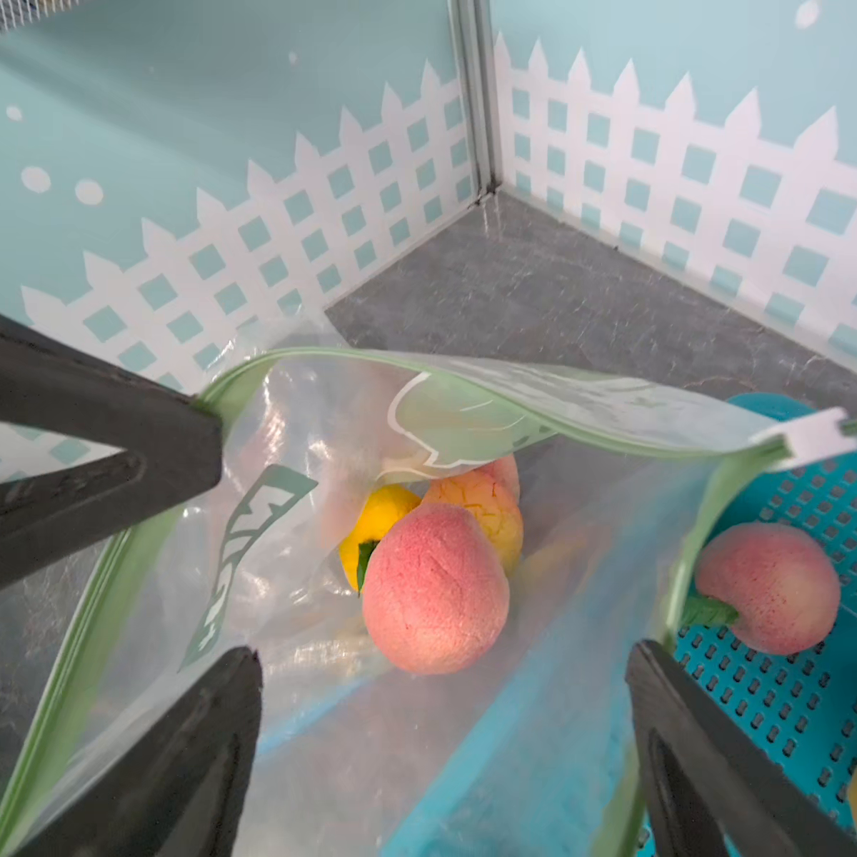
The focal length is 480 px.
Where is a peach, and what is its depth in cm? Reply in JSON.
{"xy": [767, 569], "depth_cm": 27.3}
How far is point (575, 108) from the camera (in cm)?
53.3
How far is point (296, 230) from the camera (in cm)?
57.9
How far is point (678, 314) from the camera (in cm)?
47.5
